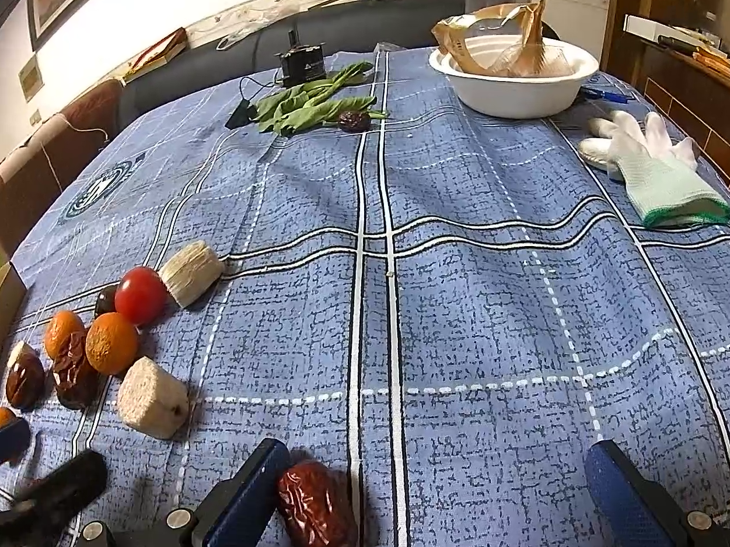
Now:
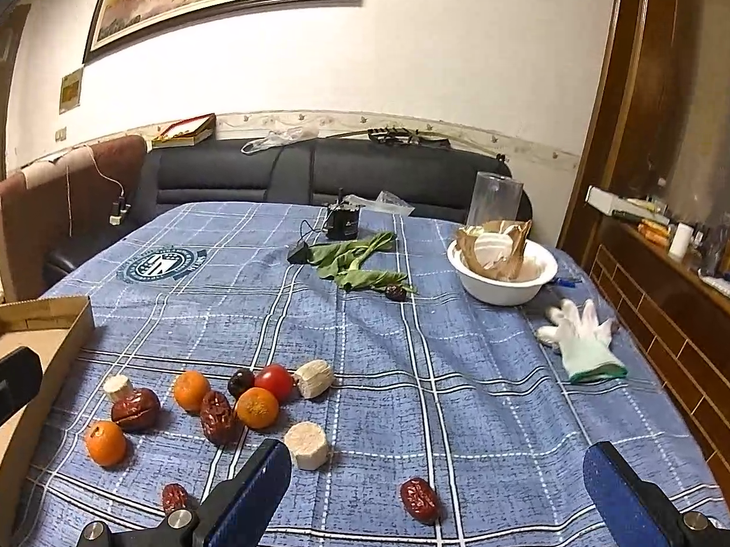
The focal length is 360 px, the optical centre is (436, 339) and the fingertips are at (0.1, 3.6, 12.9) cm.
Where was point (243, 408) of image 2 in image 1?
[88, 351]
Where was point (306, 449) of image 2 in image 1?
[134, 410]
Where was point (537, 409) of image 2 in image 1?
[591, 275]
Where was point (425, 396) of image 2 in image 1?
[367, 266]
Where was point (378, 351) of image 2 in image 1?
[301, 204]
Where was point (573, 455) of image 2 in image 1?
[667, 384]
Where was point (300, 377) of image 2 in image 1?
[162, 278]
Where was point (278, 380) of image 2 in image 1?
[140, 290]
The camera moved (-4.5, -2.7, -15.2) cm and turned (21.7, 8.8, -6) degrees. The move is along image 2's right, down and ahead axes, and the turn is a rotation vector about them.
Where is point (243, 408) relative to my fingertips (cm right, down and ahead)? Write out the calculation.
In image 1: (88, 351)
Lens distortion: too large to triangulate
Depth by eye ≈ 23.0 cm
Right of the camera ≈ -14.0 cm
Down from the camera ≈ 5.0 cm
From the fingertips = (right, down, depth) − fingertips = (-14.0, 5.0, 23.0) − (0.1, 3.6, 12.9) = (-14.1, 1.4, 10.1) cm
Would the fingertips close on that exact spot? no
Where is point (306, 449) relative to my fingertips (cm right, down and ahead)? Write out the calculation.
In image 1: (134, 410)
Lens distortion: too large to triangulate
Depth by eye ≈ 21.7 cm
Right of the camera ≈ -8.6 cm
Down from the camera ≈ 7.2 cm
From the fingertips = (right, down, depth) − fingertips = (-8.6, 7.2, 21.7) − (0.1, 3.6, 12.9) = (-8.7, 3.6, 8.8) cm
Would the fingertips close on that exact spot? no
